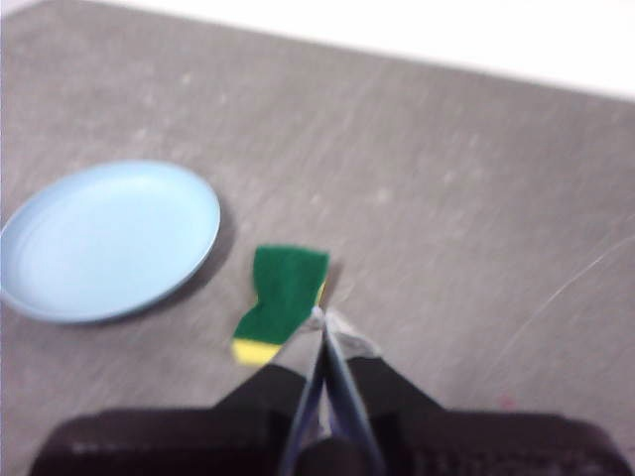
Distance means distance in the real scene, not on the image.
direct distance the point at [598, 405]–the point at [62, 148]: 61.1 centimetres
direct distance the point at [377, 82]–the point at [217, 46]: 28.0 centimetres
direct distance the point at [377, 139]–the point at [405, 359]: 30.7 centimetres
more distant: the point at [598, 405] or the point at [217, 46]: the point at [217, 46]
